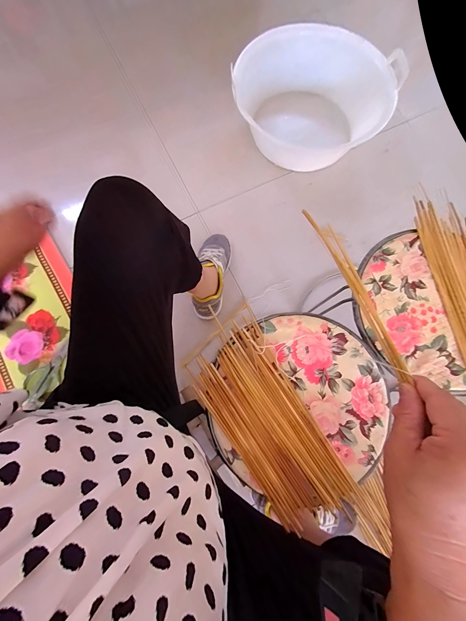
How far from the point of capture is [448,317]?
44.3cm

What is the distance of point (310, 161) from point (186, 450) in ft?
2.90

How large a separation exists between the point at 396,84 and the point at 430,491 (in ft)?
3.22

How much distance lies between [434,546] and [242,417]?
26.3 centimetres

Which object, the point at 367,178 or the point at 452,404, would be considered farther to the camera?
the point at 367,178

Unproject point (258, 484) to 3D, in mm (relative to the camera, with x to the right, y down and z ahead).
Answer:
(37, 257, 389)

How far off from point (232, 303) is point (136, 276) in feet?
1.31

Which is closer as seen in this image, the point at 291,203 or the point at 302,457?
the point at 302,457

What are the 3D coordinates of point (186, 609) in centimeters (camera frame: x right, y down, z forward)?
(-3.6, 22.7, 20.0)

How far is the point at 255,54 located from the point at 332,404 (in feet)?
3.43

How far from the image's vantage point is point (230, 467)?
15.60 inches

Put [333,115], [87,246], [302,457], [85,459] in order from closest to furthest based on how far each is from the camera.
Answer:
[85,459]
[87,246]
[302,457]
[333,115]

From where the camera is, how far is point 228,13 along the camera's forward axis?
132.7cm

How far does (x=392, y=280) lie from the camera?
45.7 centimetres

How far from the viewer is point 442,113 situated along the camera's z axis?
3.095 ft

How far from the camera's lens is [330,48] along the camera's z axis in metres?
0.86

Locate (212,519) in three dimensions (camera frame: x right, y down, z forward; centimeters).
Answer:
(-2.3, 24.3, 30.6)

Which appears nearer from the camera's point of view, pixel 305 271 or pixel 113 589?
pixel 113 589

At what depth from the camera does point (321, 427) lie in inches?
15.84

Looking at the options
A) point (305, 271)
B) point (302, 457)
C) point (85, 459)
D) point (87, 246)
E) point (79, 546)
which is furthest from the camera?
point (305, 271)

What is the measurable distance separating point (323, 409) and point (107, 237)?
402 mm

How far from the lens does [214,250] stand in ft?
2.42

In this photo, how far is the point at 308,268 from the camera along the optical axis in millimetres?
781
